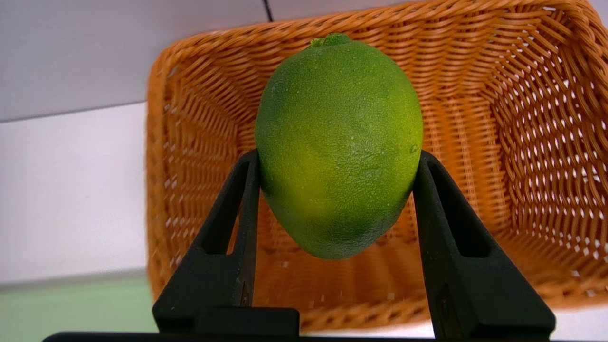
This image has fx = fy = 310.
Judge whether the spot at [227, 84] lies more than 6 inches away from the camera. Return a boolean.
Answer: true
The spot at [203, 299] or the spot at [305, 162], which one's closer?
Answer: spot at [203, 299]
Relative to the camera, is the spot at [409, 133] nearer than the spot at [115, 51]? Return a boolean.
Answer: true
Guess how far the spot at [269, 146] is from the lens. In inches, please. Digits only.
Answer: 4.4
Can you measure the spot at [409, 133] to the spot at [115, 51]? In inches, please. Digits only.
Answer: 8.4
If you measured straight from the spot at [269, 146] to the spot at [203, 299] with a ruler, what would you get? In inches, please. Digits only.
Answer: 2.2
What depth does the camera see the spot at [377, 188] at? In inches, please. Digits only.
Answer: 4.1
